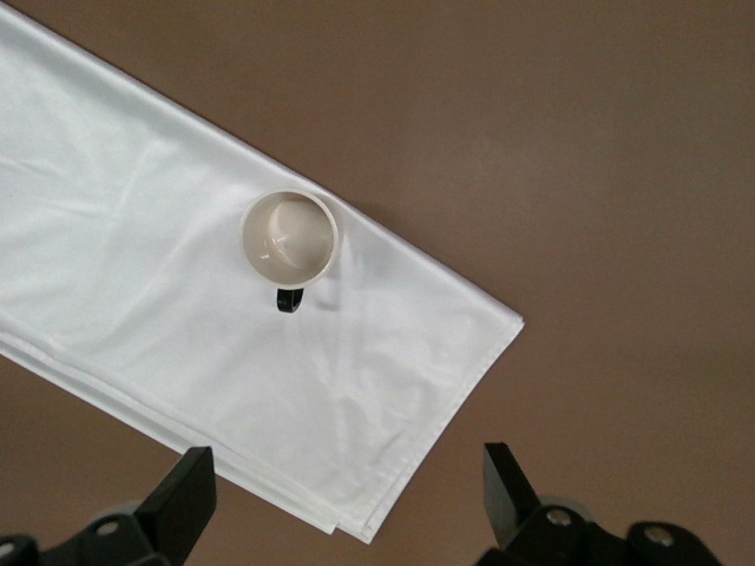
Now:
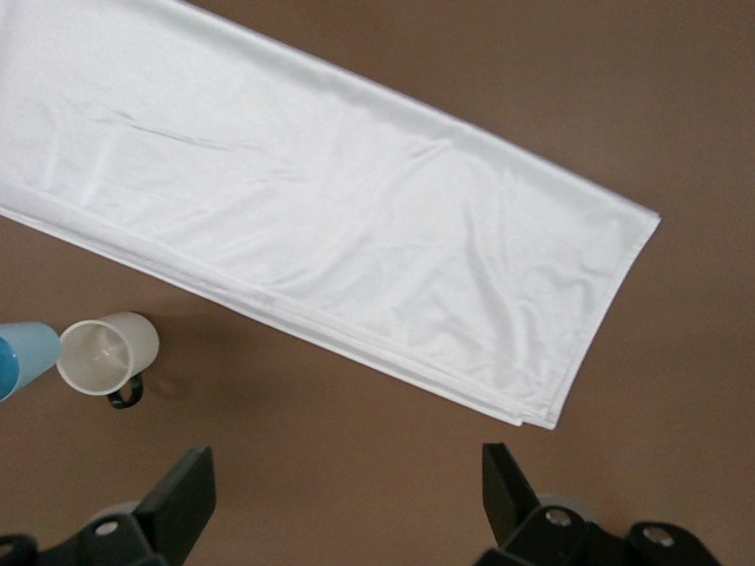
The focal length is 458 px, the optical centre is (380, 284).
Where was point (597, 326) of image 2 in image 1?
[437, 436]
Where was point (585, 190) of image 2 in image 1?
[439, 277]
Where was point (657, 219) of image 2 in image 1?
[520, 324]
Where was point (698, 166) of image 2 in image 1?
[585, 267]
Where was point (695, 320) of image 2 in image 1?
[557, 446]
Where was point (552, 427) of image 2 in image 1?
[368, 541]
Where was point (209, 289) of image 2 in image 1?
out of view
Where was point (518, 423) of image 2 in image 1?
[330, 531]
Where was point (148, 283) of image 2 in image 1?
out of view
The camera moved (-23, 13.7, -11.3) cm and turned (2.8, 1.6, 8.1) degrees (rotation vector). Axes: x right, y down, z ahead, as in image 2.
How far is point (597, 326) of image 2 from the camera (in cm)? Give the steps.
In image 1: (437, 436)
Lens distortion: small
With the camera's turn undone = (437, 436) rotated by (-2.8, -1.6, -8.1) degrees = (448, 452)
Shift in x = 448 − 597 = -149 px
Pixels from centre = 448 − 380 = 68 px
Depth = (focal length × move right − pixels from centre × move ahead) / shift = (458 × (-23) − 68 × (-11.3)) / (-149) = (-10534 − (-768.4)) / (-149) = -9765.6 / (-149) = 65.5 cm
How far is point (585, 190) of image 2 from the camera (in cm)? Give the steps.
In image 1: (439, 277)
Lens distortion: small
With the camera's turn undone = (439, 277) rotated by (-2.8, -1.6, -8.1) degrees = (426, 292)
Shift in x = 426 − 585 = -159 px
Pixels from centre = 426 − 380 = 46 px
Depth = (focal length × move right − pixels from centre × move ahead) / shift = (458 × (-23) − 46 × (-11.3)) / (-159) = (-10534 − (-519.8)) / (-159) = -10014.2 / (-159) = 63.0 cm
